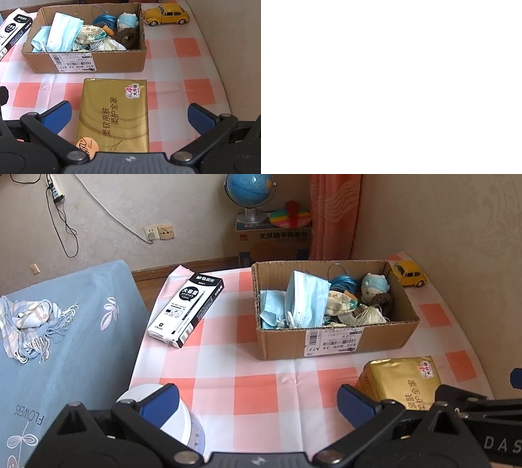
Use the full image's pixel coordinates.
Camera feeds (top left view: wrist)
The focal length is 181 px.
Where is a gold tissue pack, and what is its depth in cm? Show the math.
Pixel: (113, 114)
Edges: (79, 117), (148, 117)
Apparent span = 148 - 79 = 69 px
Actual span ≈ 9.2 cm
Depth = focal length · actual span / apparent span = 181 · 9.2 / 69 = 24.1 cm
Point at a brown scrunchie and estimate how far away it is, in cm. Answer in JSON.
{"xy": [128, 38], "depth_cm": 36.0}
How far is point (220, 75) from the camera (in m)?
0.342
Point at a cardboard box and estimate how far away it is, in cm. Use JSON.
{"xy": [40, 63], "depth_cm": 30.5}
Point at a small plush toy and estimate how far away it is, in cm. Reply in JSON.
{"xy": [127, 21], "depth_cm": 36.0}
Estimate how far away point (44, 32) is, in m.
0.336
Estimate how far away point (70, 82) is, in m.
0.328
